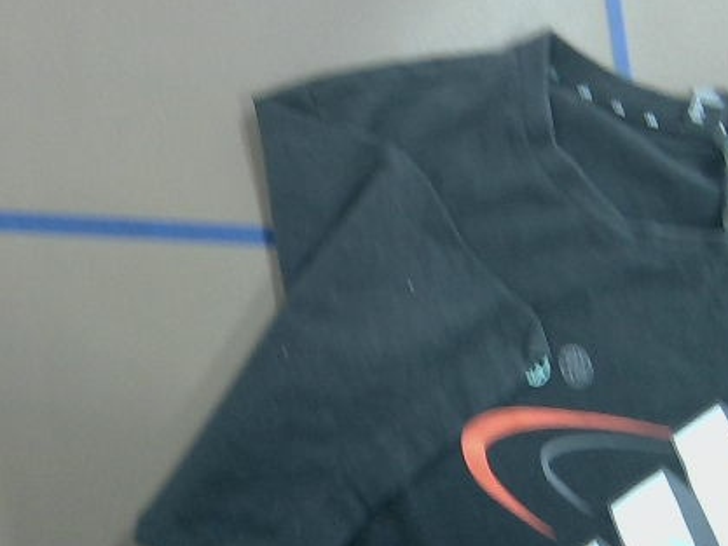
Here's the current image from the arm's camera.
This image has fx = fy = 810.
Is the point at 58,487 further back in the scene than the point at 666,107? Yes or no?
no
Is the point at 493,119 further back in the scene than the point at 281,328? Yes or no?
yes
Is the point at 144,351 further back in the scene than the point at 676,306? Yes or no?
no
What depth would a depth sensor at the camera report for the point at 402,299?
Approximately 39.1 centimetres.
